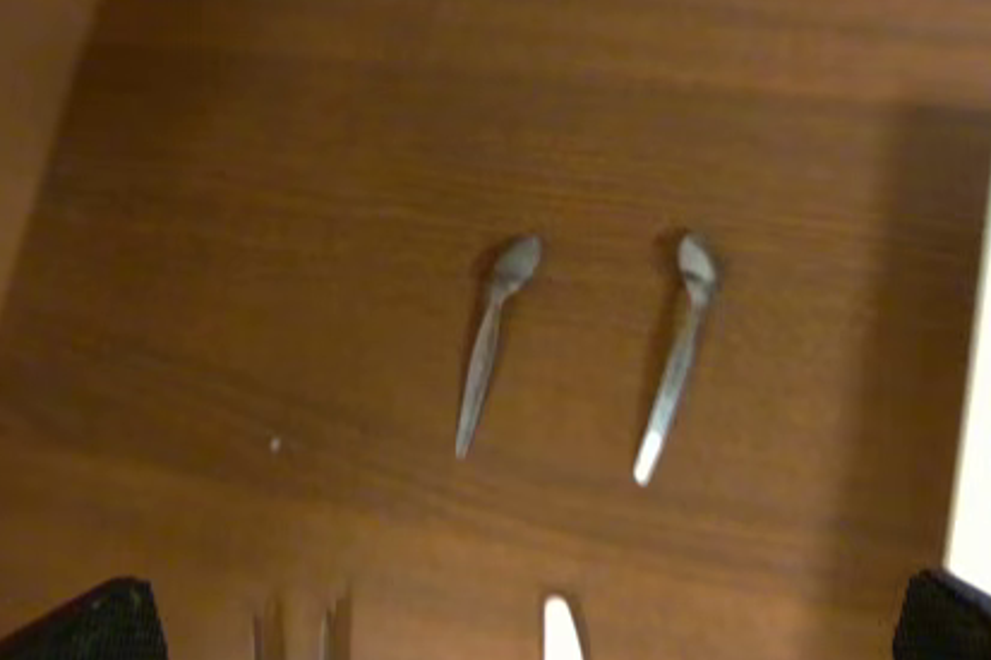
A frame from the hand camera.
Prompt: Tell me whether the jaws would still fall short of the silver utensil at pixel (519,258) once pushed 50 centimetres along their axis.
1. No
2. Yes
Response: 1. No

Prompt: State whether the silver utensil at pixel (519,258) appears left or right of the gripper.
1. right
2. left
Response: 2. left

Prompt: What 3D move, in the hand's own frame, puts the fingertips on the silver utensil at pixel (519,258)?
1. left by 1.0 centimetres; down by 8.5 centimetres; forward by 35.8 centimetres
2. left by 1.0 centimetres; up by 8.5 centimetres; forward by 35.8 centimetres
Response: 1. left by 1.0 centimetres; down by 8.5 centimetres; forward by 35.8 centimetres

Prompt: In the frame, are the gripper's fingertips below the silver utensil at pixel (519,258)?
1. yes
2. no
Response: 1. yes

